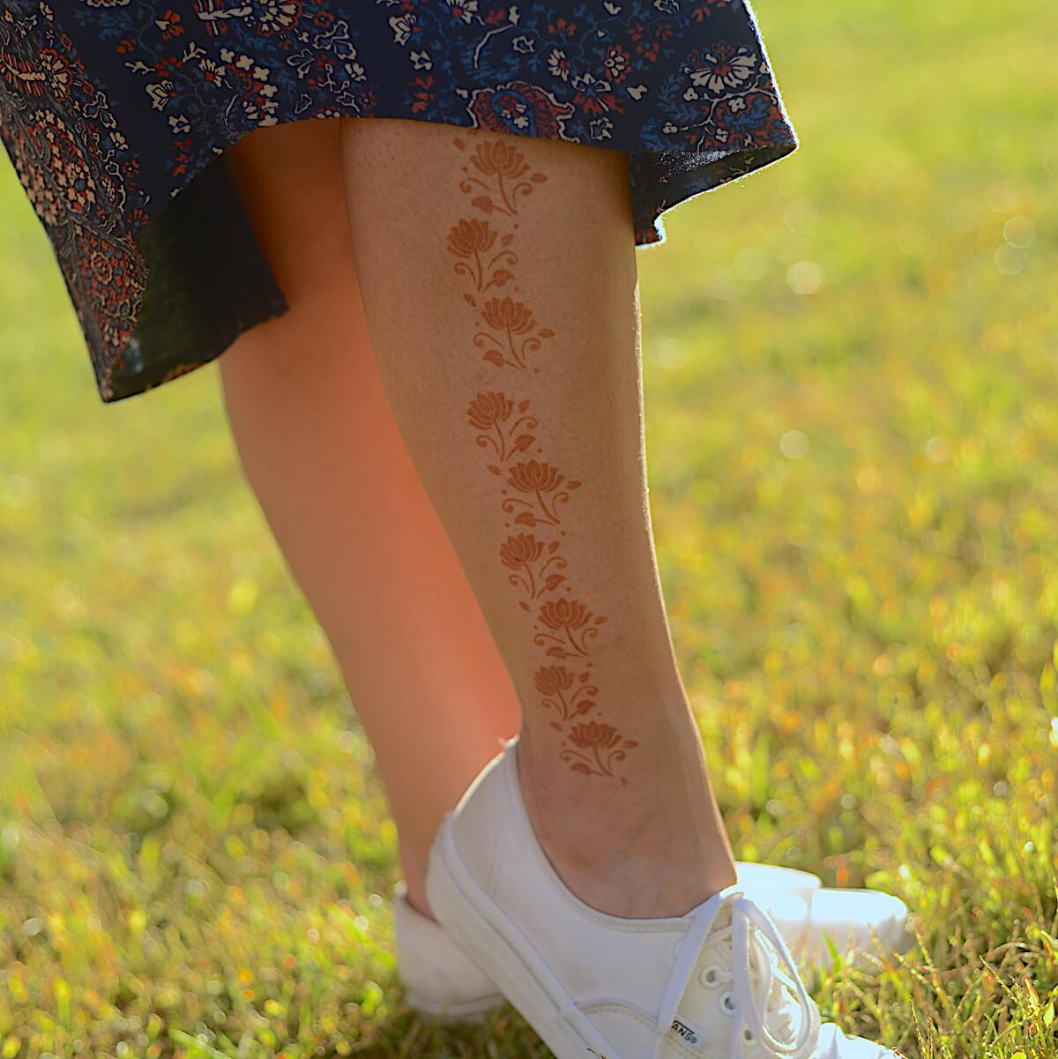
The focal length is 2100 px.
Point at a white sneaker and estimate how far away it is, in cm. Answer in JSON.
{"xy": [762, 883], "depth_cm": 96.0}
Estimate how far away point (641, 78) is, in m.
0.731
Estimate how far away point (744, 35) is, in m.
0.735
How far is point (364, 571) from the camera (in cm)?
94.6
